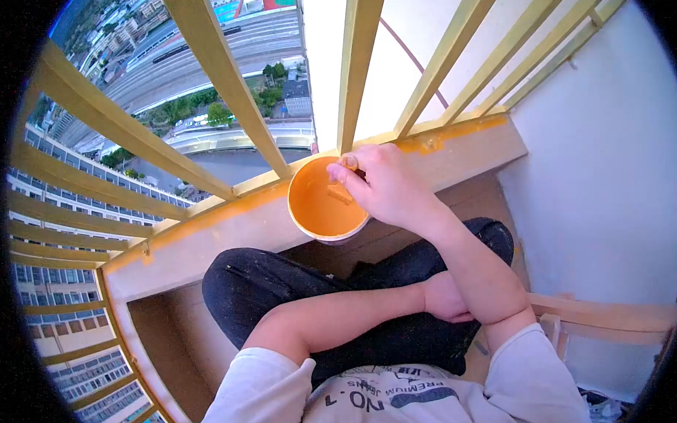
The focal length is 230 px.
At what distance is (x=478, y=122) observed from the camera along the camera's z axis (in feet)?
1.543

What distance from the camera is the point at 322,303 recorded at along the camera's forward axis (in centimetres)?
31.1

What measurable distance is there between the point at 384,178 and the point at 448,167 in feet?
0.975

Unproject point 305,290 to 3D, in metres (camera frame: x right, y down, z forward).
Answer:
(-0.054, 0.126, 0.349)

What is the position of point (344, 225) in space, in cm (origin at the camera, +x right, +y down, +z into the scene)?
(1.0, 2.2, 37.3)

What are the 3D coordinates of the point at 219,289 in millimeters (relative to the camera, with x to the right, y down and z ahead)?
(-179, 116, 293)

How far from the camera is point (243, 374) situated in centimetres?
18.5

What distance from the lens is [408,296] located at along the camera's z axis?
35.4cm

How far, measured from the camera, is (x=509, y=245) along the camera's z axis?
36.5cm

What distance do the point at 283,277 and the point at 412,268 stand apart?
267mm

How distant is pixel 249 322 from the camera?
291 millimetres

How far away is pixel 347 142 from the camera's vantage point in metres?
0.358

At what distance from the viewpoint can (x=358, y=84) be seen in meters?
0.218

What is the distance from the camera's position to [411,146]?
1.473 feet
